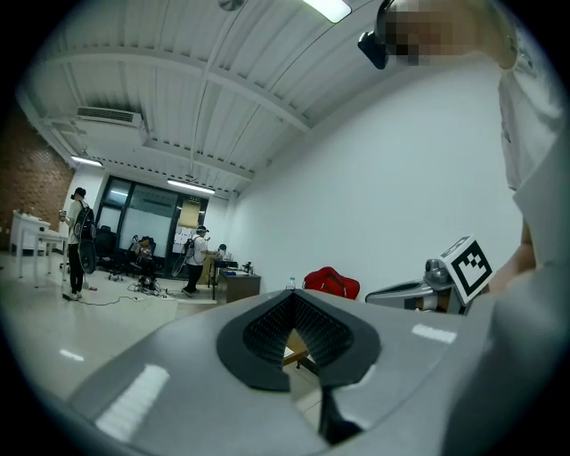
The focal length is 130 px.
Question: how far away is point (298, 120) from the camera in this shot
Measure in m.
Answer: About 1.423 meters.

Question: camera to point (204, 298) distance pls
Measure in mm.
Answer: Around 2172 millimeters.

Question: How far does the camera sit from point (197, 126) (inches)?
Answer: 64.0 inches or so.

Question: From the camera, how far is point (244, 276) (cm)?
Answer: The depth is 170.5 centimeters.

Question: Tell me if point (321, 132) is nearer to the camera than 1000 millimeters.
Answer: No

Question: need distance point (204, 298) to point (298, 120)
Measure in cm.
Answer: About 332.1 centimeters, straight-line.

